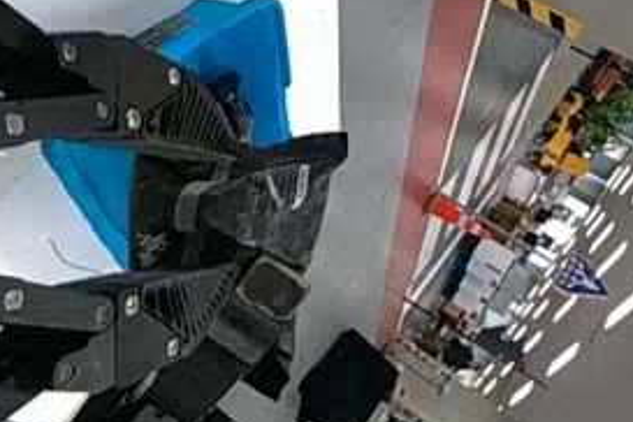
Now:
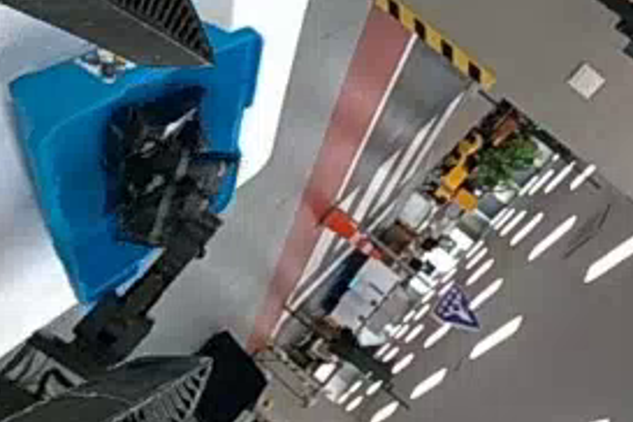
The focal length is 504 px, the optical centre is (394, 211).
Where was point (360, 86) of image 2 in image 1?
[440, 67]
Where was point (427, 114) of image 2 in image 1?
[517, 82]
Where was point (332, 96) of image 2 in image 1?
[414, 82]
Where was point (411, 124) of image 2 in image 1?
[501, 96]
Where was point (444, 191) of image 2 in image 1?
[549, 159]
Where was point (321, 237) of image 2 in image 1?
[428, 226]
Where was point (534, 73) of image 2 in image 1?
[625, 6]
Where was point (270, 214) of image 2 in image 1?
[373, 210]
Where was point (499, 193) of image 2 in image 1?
[611, 151]
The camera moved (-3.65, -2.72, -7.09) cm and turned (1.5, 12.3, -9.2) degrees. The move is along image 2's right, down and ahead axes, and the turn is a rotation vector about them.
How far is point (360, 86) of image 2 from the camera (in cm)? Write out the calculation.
In image 1: (440, 67)
Lens distortion: small
With the camera's turn undone = (440, 67) rotated by (-1.5, -12.3, 9.2) degrees = (353, 82)
Shift in x = 353 - 360 = -7 px, too small to triangulate
Depth ≈ 357.5 cm
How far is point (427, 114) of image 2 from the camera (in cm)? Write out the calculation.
In image 1: (517, 82)
Lens distortion: small
With the camera's turn undone = (517, 82) rotated by (-1.5, -12.3, 9.2) degrees = (424, 112)
Shift in x = 424 - 427 = -3 px, too small to triangulate
Depth ≈ 593.3 cm
